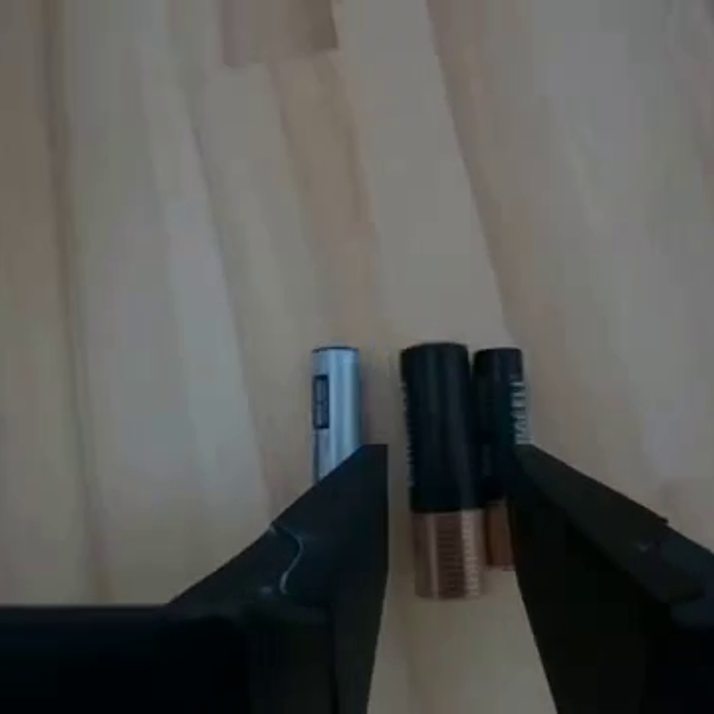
Query: How broad is the Duracell battery at (x=447, y=504) in cm?
Result: About 1.2cm, judging by the image.
Query: Please tell me how long the Duracell battery at (x=447, y=504) is. Report lengths in cm.
Result: It's about 4.8cm long.
